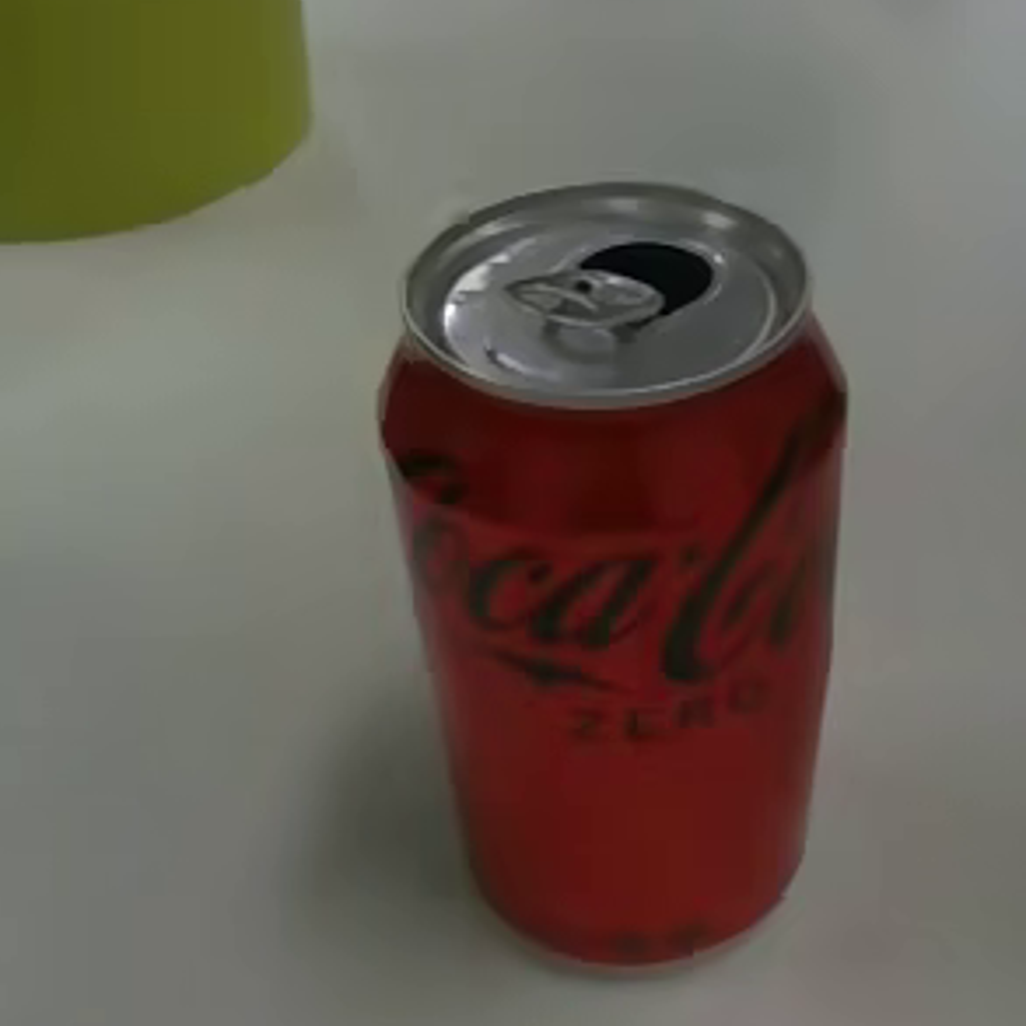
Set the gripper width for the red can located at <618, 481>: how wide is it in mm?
61 mm, roughly.
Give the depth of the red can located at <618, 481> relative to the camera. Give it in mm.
That's 171 mm.
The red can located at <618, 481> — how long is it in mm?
Roughly 129 mm.
